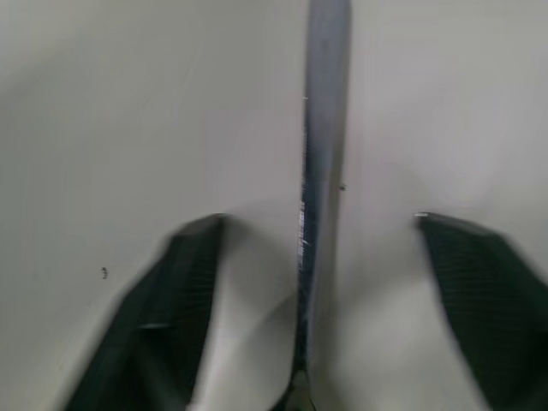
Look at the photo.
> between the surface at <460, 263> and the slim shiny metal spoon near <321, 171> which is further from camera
The slim shiny metal spoon near <321, 171>
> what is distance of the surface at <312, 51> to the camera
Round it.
About 11cm
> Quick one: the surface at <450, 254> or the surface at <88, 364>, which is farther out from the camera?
The surface at <450, 254>
